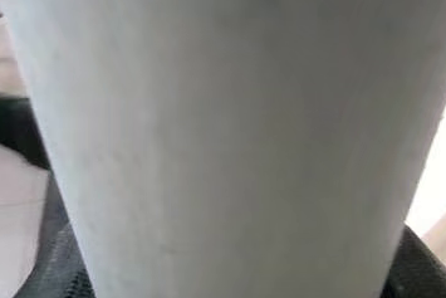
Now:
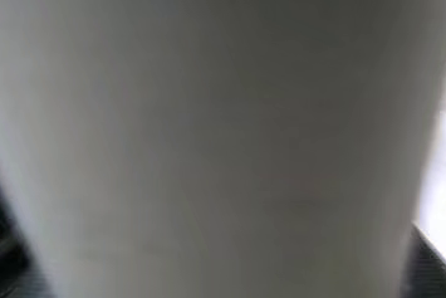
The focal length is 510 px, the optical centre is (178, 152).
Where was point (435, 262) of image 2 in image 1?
on the gripper
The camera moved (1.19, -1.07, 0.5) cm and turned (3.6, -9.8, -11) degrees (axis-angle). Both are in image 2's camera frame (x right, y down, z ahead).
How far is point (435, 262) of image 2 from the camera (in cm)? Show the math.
Match in image 1: it moves with the camera, so can't triangulate
Depth ≈ 7.1 cm
